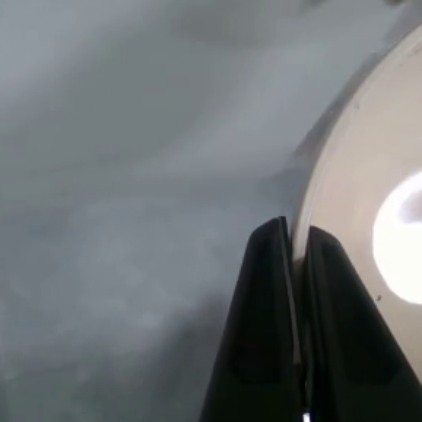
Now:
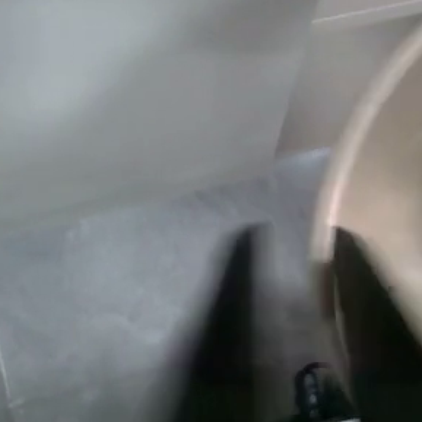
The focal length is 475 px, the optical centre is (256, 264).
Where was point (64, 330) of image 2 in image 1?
[63, 308]
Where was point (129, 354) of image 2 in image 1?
[125, 335]
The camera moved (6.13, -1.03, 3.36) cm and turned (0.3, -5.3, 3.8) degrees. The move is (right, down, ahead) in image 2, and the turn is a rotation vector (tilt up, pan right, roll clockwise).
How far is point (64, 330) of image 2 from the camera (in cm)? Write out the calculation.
In image 1: (63, 308)
Lens distortion: small
Corrected for the turn = (63, 308) rotated by (-0.3, 5.3, -3.8) degrees = (116, 320)
Parallax in x = 116 - 64 = 52 px
Pixels from centre = 116 - 256 = -140 px
Depth = (focal length · move right - pixels from centre · move ahead) / parallax = (475 · 6.13 - (-140) · 3.36) / 52 = (2911.75 - (-470.4)) / 52 = 3382.15 / 52 = 65.0 cm
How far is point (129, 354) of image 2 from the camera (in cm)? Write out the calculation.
In image 1: (125, 335)
Lens distortion: small
Corrected for the turn = (125, 335) rotated by (-0.3, 5.3, -3.8) degrees = (176, 343)
Parallax in x = 176 - 129 = 47 px
Pixels from centre = 176 - 256 = -80 px
Depth = (focal length · move right - pixels from centre · move ahead) / parallax = (475 · 6.13 - (-80) · 3.36) / 47 = (2911.75 - (-268.8)) / 47 = 3180.55 / 47 = 67.7 cm
